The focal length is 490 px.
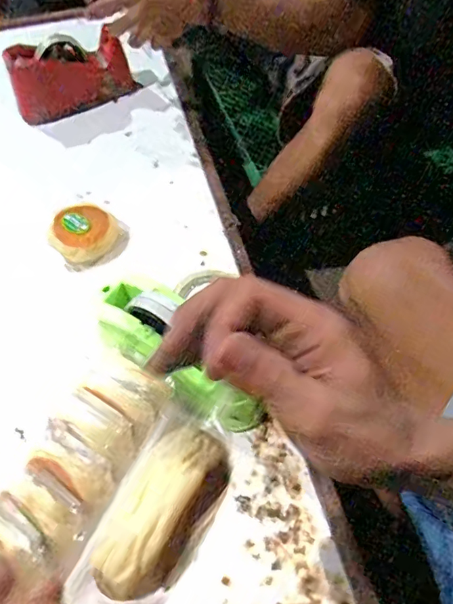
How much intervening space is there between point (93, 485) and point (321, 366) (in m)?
0.295

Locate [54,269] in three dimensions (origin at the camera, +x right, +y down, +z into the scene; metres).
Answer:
(-0.237, -0.045, 0.674)

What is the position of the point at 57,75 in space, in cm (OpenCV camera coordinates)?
(-28.9, -38.9, 83.8)

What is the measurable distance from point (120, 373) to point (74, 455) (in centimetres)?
8.8

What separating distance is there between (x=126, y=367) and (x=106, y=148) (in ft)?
1.516

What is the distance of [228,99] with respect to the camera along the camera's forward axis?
88.7 cm

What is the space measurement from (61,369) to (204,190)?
1.126 ft

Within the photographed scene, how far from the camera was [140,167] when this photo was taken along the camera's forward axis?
30.81 inches

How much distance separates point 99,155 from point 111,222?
0.582 ft

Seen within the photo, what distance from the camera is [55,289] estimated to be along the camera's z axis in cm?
65.8

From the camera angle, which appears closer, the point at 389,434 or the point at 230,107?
the point at 389,434

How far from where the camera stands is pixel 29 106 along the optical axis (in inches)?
33.04

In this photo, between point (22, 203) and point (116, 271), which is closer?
point (116, 271)

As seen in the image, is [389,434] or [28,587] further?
[389,434]

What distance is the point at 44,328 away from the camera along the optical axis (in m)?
0.628

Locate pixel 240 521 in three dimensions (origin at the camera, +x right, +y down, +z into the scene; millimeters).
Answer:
(13, 214, 481)

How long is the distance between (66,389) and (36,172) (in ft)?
1.293

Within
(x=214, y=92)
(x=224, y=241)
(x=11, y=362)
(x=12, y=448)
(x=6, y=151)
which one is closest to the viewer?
(x=12, y=448)

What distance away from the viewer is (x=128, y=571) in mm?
211

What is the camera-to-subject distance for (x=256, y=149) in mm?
956

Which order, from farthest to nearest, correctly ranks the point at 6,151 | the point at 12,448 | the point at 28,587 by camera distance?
the point at 6,151, the point at 12,448, the point at 28,587

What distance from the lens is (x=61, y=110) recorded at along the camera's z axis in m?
0.864

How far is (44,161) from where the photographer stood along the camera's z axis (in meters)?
0.790
